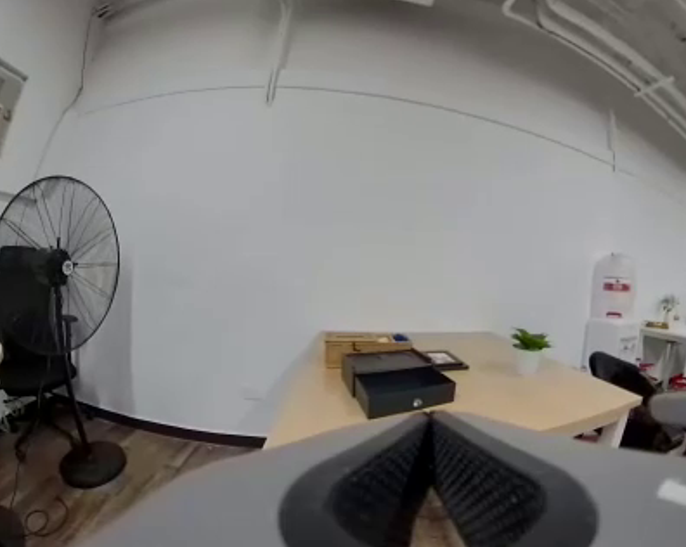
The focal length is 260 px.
Can you measure the box near (397,379) to the surface at (553,284)? (Unit: metres)

roughly 1.42 m

What's the distance to the box near (397,379) from the camera position? (Unit: metres)

It's about 0.67 m away.

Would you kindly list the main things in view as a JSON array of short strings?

["standing fan", "office chair", "desk", "black box with an open drawer", "wooden box", "picture frame", "potted plant", "water dispenser", "white wall", "ceiling pipes", "gripper"]

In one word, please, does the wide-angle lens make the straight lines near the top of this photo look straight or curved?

Curved

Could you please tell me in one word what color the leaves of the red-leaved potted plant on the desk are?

Green

